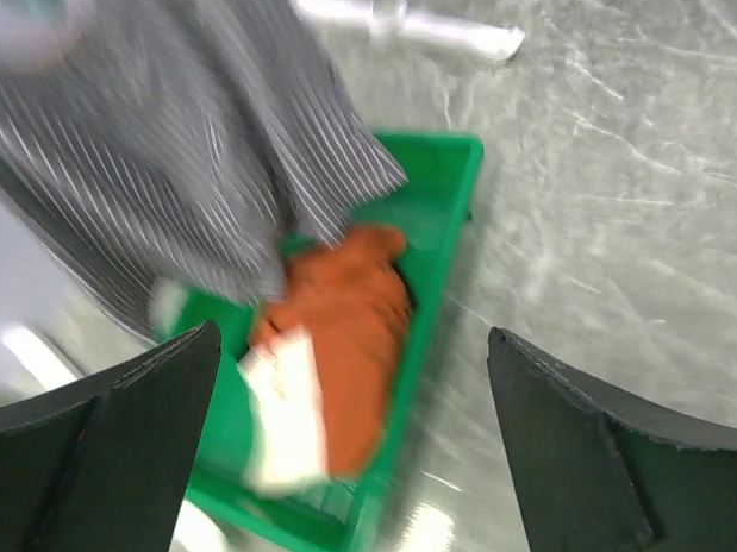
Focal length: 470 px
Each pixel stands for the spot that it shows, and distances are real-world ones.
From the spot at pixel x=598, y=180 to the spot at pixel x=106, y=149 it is 412 mm.
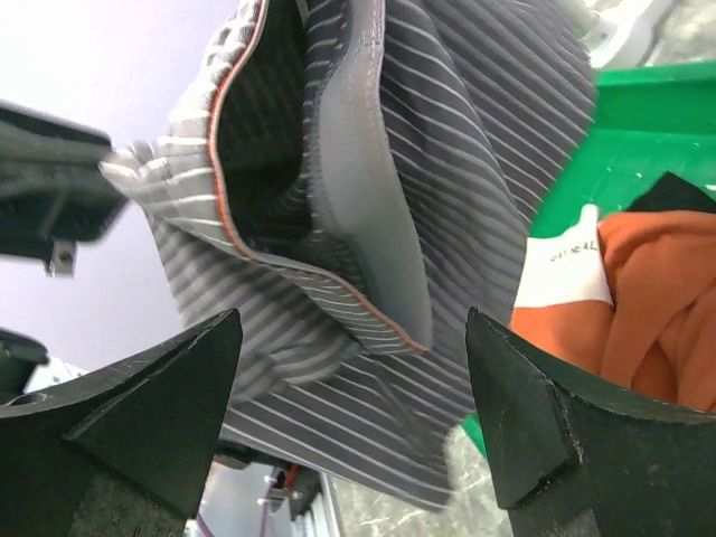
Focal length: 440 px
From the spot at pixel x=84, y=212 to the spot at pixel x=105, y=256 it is 607 mm.
